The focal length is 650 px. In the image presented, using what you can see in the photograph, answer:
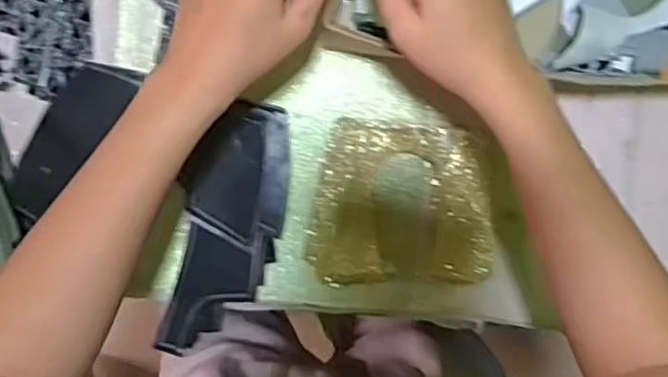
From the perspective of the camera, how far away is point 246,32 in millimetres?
355

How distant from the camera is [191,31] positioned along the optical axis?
360 mm

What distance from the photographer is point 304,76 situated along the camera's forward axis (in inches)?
21.24

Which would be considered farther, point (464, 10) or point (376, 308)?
point (376, 308)

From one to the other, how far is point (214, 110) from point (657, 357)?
0.28 meters

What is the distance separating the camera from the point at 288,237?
0.55 m

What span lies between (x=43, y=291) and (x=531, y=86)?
283mm

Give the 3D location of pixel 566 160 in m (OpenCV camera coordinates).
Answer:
(0.132, -0.016, 0.361)

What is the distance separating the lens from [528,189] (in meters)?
0.37

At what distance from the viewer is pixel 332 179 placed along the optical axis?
1.791 feet

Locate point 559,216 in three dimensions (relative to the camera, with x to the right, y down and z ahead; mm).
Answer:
(128, 16, 365)

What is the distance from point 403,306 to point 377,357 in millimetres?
117

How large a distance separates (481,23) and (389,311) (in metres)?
0.29

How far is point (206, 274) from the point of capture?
0.53 metres

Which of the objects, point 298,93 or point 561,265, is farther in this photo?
point 298,93

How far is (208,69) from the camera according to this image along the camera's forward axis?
358 millimetres

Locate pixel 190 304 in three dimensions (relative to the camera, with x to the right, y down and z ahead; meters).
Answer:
(-0.111, 0.090, 0.536)

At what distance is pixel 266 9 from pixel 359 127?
0.20 m

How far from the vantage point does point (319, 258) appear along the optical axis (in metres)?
0.55

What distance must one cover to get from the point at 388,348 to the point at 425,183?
192mm

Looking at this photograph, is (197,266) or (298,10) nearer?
(298,10)
